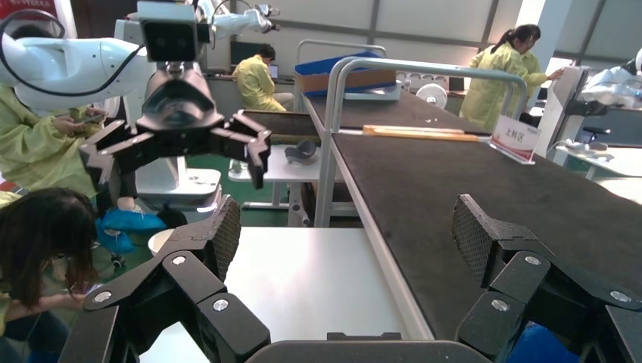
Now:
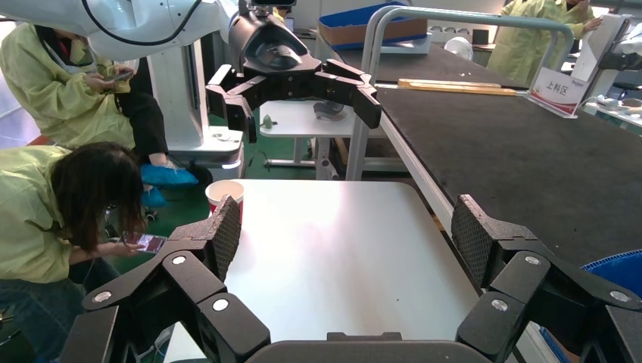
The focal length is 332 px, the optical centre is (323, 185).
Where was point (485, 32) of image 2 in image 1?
[461, 80]
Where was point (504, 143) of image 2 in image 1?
[459, 190]
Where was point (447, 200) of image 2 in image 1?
[390, 252]
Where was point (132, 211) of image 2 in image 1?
[82, 260]
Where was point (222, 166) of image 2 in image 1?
[197, 210]
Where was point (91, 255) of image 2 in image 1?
[31, 310]
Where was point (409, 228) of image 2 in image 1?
[367, 278]
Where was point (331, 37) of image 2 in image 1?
[303, 84]
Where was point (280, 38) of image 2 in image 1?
[185, 94]
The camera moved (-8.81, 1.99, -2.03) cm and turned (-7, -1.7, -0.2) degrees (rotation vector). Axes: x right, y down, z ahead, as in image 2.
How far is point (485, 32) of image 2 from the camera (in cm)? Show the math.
Match in image 1: (461, 80)
Lens distortion: small
Without the rotation = (461, 80) rotated by (7, 1.7, 0.2) degrees = (480, 32)
Shift in x = 480 − 485 = -5 px, too small to triangulate
Estimated depth ≈ 452.8 cm
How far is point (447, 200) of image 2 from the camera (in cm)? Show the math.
Match in image 1: (390, 252)
Lens distortion: small
Without the rotation = (390, 252) rotated by (7, 1.7, 0.2) degrees = (399, 211)
Shift in x = 399 − 447 = -48 px
Pixels from centre = 399 − 323 = 76 px
Depth = (focal length × move right − pixels from centre × move ahead) / shift = (332 × (-8.81) − 76 × (-2.03)) / (-48) = (-2924.92 − (-154.28)) / (-48) = -2770.64 / (-48) = 57.7 cm
